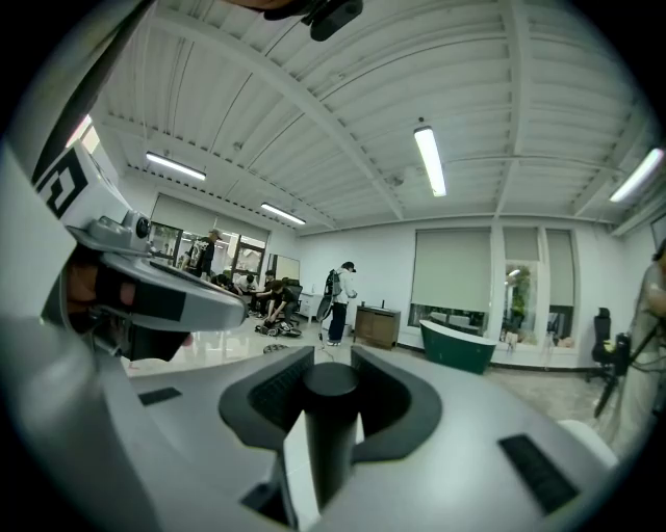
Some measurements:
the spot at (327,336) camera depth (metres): 3.07
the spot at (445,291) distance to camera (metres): 2.66
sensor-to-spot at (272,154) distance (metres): 2.03
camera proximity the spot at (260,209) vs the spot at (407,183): spot at (407,183)
